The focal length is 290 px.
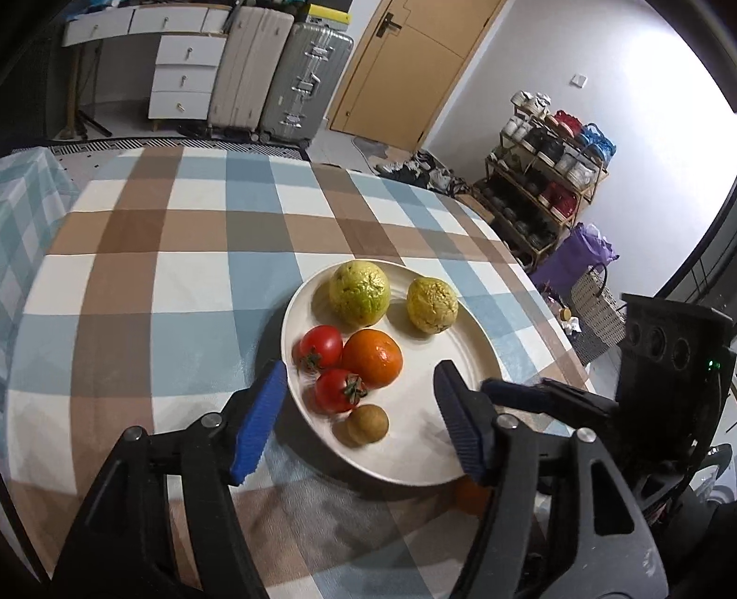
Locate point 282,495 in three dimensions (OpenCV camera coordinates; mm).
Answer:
(-49, 115, 134)

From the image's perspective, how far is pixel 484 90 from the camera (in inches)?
68.02

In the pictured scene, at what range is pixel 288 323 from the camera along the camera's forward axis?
184 millimetres

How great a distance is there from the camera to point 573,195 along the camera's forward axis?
1.18 metres

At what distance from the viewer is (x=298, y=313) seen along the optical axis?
201mm

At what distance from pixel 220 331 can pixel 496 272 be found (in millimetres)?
402

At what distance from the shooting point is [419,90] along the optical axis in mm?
1851

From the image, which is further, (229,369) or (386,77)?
(386,77)

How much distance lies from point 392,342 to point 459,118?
2501 mm

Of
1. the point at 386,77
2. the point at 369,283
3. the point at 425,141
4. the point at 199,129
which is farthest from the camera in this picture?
the point at 425,141

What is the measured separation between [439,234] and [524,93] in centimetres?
162.9

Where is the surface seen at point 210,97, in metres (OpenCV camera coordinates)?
(-0.796, -1.017, 1.019)

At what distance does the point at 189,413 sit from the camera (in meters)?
0.14

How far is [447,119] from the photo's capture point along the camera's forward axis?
210.7 centimetres

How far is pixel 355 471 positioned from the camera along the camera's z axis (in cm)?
16.2

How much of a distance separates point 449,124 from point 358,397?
8.490 ft

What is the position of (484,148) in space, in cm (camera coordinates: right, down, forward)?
(89.8, -114.0, 185.7)

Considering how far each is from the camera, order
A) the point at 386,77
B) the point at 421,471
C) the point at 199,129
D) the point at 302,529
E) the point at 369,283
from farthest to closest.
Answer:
the point at 386,77
the point at 199,129
the point at 369,283
the point at 421,471
the point at 302,529

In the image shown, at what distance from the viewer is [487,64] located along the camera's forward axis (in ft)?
5.35

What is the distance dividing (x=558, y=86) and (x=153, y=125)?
2.53 metres

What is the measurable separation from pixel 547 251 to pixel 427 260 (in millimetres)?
1415

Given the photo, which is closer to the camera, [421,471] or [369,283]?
[421,471]

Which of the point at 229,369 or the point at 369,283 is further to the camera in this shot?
the point at 369,283
